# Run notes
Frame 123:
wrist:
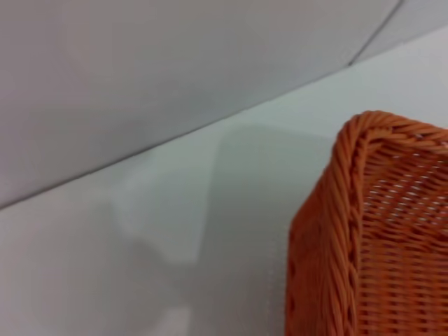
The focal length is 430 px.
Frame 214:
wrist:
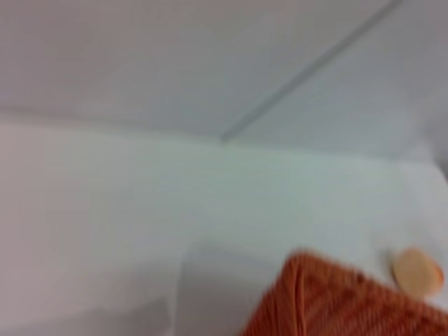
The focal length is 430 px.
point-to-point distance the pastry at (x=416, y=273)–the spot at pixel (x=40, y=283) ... 440 mm.
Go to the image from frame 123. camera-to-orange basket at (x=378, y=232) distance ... 323 mm.
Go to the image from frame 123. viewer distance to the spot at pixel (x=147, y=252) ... 305 mm.
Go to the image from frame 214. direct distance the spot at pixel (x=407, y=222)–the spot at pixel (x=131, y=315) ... 487 mm.
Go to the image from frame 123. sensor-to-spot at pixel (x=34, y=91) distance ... 208 mm.
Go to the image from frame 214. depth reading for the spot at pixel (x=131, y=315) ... 321 mm.
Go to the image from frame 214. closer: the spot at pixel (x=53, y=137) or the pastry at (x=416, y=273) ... The spot at pixel (x=53, y=137).
